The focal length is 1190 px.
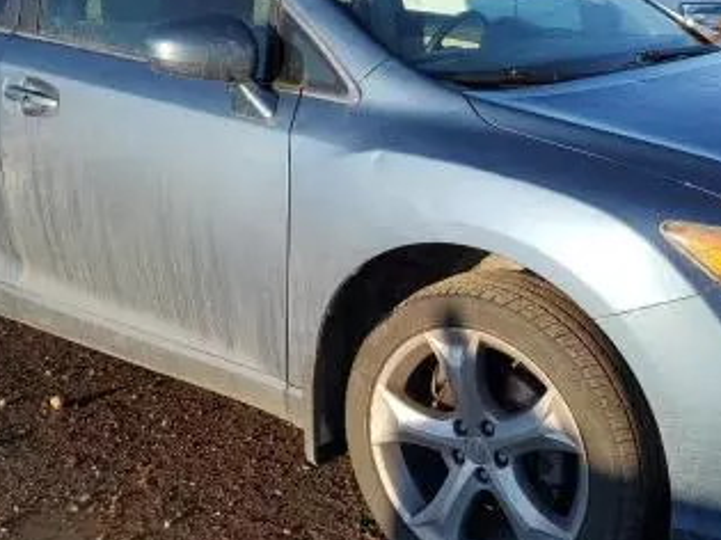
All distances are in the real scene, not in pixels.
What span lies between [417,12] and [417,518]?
1407 mm

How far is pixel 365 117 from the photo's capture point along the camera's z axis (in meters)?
2.93

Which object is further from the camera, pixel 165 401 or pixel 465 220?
pixel 165 401

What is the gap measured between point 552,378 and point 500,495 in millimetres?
365

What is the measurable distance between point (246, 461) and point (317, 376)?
721 millimetres

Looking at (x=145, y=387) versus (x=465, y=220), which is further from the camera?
(x=145, y=387)

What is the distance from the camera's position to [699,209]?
2461mm

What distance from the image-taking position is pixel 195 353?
335 centimetres

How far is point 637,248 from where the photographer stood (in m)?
2.47

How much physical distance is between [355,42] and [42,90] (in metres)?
1.06

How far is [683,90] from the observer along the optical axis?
3.14m

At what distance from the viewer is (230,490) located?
11.5ft

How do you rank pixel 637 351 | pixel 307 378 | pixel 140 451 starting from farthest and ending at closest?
pixel 140 451
pixel 307 378
pixel 637 351

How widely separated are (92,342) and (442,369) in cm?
128

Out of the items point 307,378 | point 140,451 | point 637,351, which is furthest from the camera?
point 140,451

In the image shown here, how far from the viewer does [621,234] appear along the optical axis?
8.15ft

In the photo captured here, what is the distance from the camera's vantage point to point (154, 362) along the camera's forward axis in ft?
11.5

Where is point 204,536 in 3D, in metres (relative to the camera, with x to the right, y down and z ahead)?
(-0.42, 0.72, 3.25)

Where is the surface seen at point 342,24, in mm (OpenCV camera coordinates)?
(-47, -640, 3081)

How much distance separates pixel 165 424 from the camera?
391 cm

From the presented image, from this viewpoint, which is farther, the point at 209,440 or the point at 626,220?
the point at 209,440

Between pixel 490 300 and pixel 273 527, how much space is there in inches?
40.2

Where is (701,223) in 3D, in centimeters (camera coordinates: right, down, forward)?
(71, -10, 245)
